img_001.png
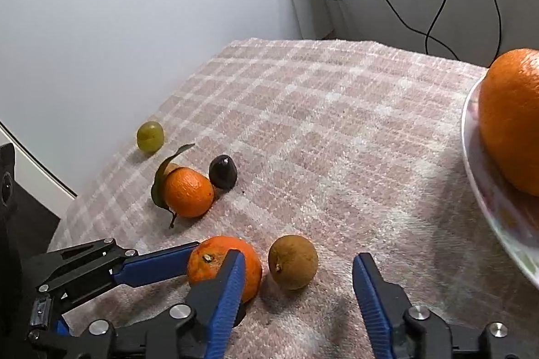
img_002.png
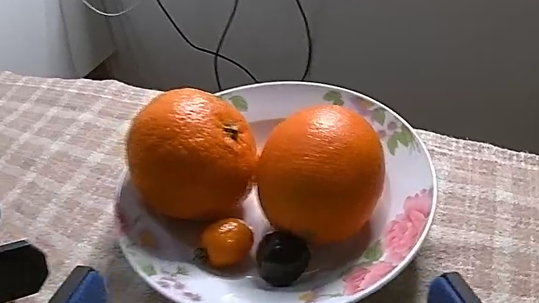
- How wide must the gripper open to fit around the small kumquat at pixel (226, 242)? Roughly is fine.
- About 0.03 meters.
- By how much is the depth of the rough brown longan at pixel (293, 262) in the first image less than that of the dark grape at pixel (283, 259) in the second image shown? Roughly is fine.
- 0.06 meters.
